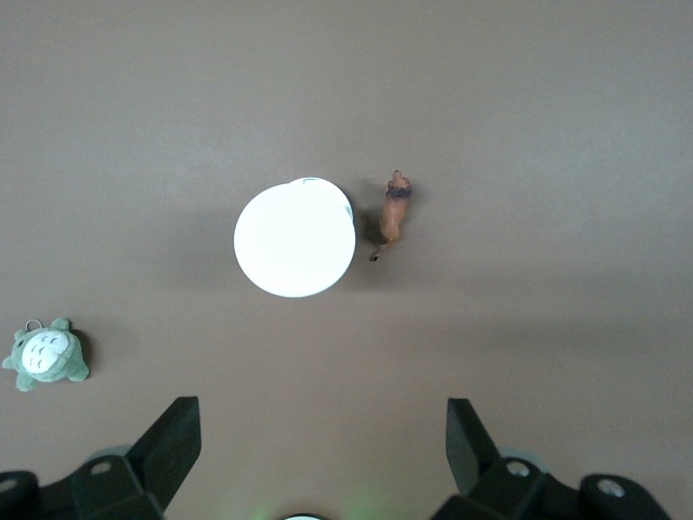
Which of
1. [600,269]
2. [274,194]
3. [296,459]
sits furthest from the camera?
[296,459]

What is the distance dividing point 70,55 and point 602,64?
751 mm

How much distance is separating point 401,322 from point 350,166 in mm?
244

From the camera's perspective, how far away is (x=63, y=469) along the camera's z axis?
673mm

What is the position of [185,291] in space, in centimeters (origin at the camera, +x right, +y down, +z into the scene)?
(-24.8, 4.1, 63.3)

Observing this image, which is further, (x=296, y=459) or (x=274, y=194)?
(x=296, y=459)

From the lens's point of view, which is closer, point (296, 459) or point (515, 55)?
point (515, 55)

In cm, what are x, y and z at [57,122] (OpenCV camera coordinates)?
(-41.9, -20.4, 59.7)

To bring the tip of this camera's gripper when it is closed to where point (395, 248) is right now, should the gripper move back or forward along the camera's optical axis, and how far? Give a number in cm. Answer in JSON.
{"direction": "forward", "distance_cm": 46.1}

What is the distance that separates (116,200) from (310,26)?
1.233ft

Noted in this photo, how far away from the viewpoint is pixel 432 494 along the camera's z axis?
0.676 m

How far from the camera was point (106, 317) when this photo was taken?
63.8cm

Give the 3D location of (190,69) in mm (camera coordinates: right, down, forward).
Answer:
(-226, -275, 589)

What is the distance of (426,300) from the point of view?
0.634m

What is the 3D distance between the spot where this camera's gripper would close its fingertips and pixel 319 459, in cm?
56.5

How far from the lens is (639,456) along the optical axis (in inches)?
26.14

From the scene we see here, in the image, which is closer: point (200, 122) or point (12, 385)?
point (200, 122)

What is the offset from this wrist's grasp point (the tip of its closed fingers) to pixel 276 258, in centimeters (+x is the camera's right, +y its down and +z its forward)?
(-5.9, -6.8, 23.4)

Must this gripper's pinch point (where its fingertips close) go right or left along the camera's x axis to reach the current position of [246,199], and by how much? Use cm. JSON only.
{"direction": "left", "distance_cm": 14.1}

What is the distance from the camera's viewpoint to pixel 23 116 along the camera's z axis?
0.596 m

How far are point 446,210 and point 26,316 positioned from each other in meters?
0.657

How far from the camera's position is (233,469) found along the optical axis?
0.672 m

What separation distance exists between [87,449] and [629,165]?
944 mm

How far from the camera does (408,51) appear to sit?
58.8 centimetres

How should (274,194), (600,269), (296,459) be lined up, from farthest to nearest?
(296,459), (600,269), (274,194)

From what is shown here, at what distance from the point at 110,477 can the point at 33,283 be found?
67.6 centimetres

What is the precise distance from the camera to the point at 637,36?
585mm
